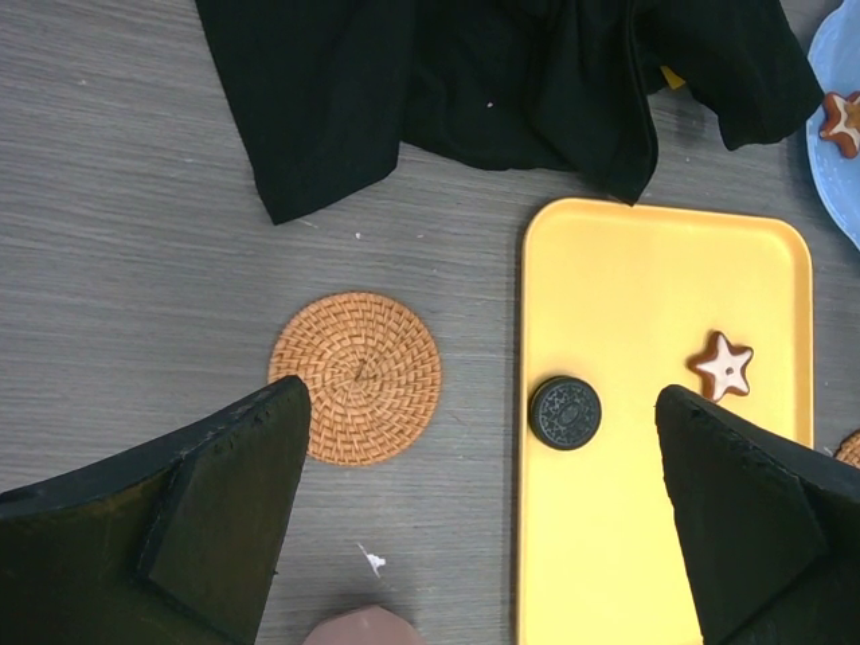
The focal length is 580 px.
Input: Would sliding the star cookie at pixel (720,363) a little leftward in the image bring it nearer to the dark round cookie at pixel (566,402)?
Output: yes
Input: To keep clear of the dark round cookie at pixel (566,402), should the operator jog the gripper to the right or left, as seen in the camera image?
Output: left
Input: If the camera swivels sideways, in which direction, right or left, is the yellow tray at pixel (645,276) lost before it is ever centred?
Output: left
